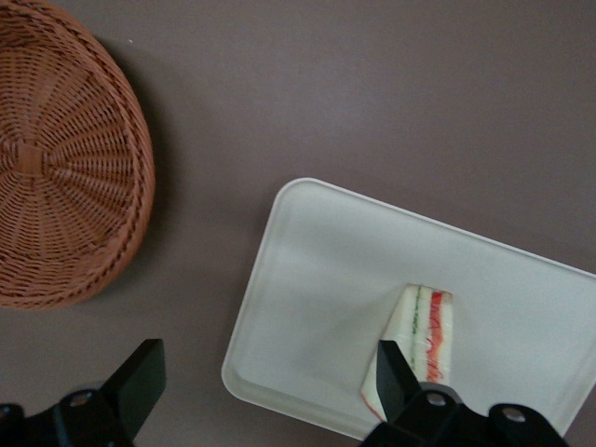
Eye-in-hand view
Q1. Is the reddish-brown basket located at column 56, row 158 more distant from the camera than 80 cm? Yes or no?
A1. No

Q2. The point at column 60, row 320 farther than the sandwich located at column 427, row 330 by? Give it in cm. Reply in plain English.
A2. Behind the sandwich located at column 427, row 330, at a greater camera distance, sits the point at column 60, row 320, by 7.9 cm.

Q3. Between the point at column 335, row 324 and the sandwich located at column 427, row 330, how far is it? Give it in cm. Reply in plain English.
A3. The sandwich located at column 427, row 330 and the point at column 335, row 324 are 9.7 cm apart.

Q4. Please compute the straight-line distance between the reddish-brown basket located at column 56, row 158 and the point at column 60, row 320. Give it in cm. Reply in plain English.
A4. The segment joining the reddish-brown basket located at column 56, row 158 and the point at column 60, row 320 has a length of 19.1 cm.

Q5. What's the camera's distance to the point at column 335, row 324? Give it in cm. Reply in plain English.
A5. The z-distance from the camera to the point at column 335, row 324 is 39.3 cm.

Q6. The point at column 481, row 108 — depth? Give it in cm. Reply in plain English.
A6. The point at column 481, row 108 sits 33.6 cm from the camera.

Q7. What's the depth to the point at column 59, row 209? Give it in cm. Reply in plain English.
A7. Looking through the camera, the point at column 59, row 209 is about 37.8 cm away.

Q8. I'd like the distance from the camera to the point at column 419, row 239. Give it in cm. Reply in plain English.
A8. From the viewpoint of this photo, the point at column 419, row 239 is 36.5 cm away.

